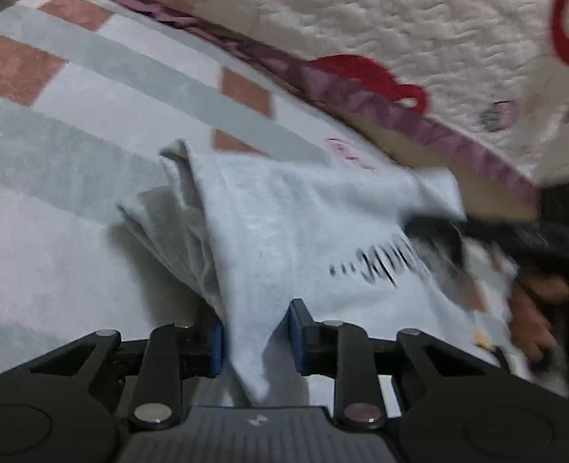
Q1. What depth would a depth sensor at the camera report for the checked blanket at 12,198 in mm? Tell me briefly.
A1. That's 150 millimetres.

Q2. Camera distance of pixel 510,30 in mm? Tell me briefly.
A2. 374 millimetres.

Q3. Q: distance between the checked blanket at 12,198 and pixel 83,243 in mm? Tell me briefly.
A3. I'd say 49 millimetres.

Q4. how much deeper in the frame is pixel 402,94 than pixel 398,368
Report lengths in mm. Tell me briefly.
A4. Something like 361 millimetres.

